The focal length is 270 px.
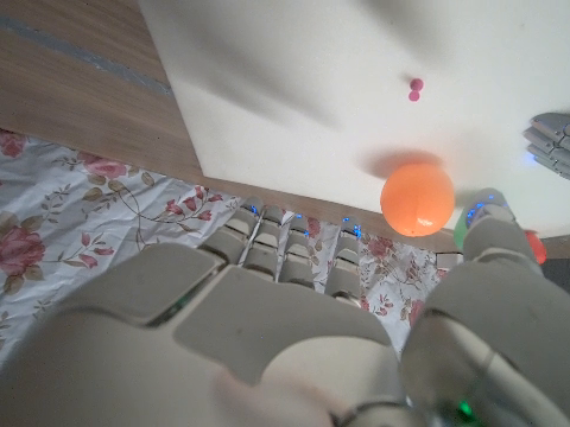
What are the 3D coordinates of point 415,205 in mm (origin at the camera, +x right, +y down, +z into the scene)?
(124, -7, 236)

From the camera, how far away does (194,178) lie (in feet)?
1.548

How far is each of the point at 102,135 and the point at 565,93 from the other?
46.5 centimetres

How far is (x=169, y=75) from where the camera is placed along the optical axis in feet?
0.723

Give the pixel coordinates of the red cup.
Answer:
(536, 247)

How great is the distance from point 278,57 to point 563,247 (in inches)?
26.64

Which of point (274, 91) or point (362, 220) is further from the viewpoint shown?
point (362, 220)

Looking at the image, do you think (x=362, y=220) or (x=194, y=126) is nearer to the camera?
(x=194, y=126)

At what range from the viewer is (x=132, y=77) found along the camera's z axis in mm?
253

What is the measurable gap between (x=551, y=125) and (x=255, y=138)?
0.248 m

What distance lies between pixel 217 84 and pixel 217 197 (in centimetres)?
31.7

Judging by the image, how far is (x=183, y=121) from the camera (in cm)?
30.3

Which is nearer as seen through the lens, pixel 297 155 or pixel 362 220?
pixel 297 155

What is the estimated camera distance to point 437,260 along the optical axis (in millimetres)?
721

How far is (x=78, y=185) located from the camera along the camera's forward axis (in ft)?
1.467

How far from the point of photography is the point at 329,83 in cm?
19.0

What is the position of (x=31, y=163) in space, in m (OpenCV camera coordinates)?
(-0.345, -0.063, 0.431)

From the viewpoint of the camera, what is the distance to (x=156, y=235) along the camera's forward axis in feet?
1.556
